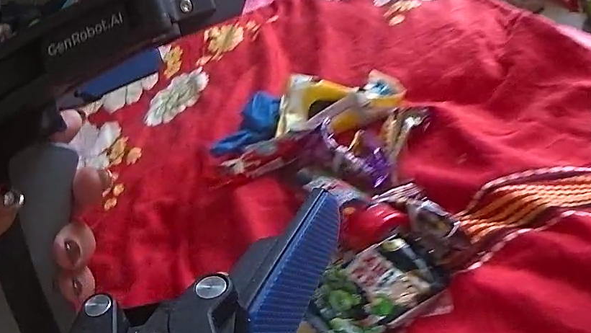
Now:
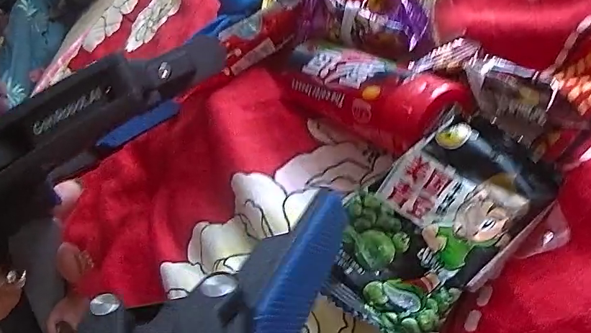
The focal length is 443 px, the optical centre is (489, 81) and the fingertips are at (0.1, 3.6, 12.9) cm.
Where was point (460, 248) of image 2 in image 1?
[388, 305]
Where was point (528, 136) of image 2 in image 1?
[438, 251]
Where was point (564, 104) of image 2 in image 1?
[461, 235]
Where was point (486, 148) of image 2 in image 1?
[411, 254]
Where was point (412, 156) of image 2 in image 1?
[368, 252]
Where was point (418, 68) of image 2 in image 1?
[379, 199]
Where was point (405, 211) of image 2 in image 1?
[360, 282]
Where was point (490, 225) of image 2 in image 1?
[407, 295]
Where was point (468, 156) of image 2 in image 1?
[400, 257]
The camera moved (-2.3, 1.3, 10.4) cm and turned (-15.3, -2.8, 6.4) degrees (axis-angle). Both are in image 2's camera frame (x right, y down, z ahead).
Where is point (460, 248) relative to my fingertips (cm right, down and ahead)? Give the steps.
Match in image 1: (388, 305)
Lens distortion: too large to triangulate
Depth by eye ≈ 12.0 cm
Right of the camera ≈ -0.8 cm
Down from the camera ≈ 4.8 cm
From the fingertips = (right, down, depth) − fingertips = (-0.8, 4.8, 12.0) − (0.1, 3.6, 12.9) = (-0.9, 1.2, -0.9) cm
Between the fingers? yes
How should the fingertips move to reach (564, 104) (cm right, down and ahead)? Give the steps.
Match in image 1: (461, 235)
Lens distortion: small
With the camera's turn undone = (461, 235) rotated by (15.3, 2.8, -6.4) degrees = (494, 112)
Disparity in x = 494 − 564 = -70 px
Pixels from centre = 494 − 489 = 5 px
Depth = (focal length × move right − pixels from centre × move ahead) ÷ disparity = (443 × (-2.3) − 5 × 10.4) ÷ (-70) = (-1018.9 − 52) ÷ (-70) = -1070.9 ÷ (-70) = 15.3 cm
Right of the camera = (x − centre x) × depth ÷ focal length = (564 − 489) × 15.3 ÷ 443 = 2.6 cm
Down from the camera = (y − centre y) × depth ÷ focal length = (104 − 81) × 15.3 ÷ 443 = 0.8 cm
From the fingertips = (right, down, depth) − fingertips = (2.6, 0.8, 15.3) − (0.1, 3.6, 12.9) = (2.5, -2.8, 2.4) cm
Between the fingers? no
